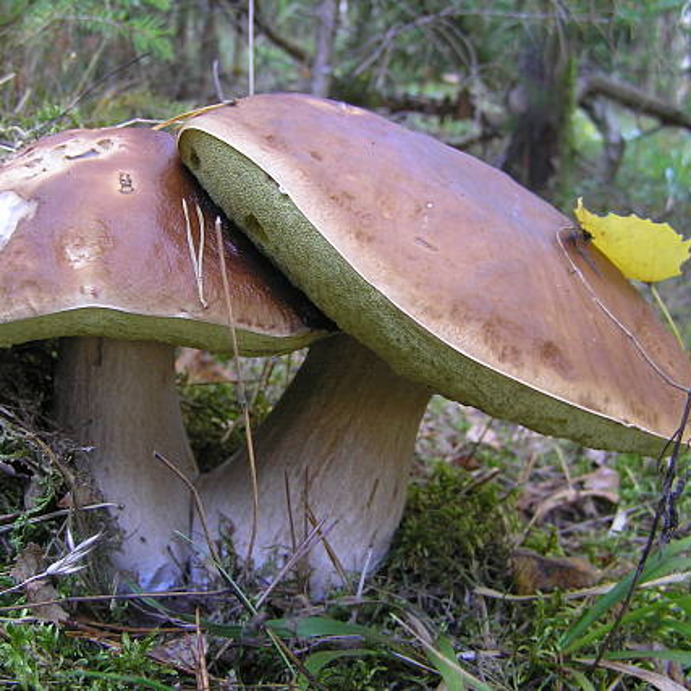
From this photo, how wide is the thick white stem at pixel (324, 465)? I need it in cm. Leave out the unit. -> 5.7
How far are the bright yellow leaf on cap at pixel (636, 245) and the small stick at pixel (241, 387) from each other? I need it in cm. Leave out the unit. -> 13.0
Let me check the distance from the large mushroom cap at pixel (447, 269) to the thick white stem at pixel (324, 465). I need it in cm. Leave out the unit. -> 11.1
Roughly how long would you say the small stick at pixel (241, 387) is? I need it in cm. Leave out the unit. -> 10.2
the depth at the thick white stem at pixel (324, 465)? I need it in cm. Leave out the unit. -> 33.9
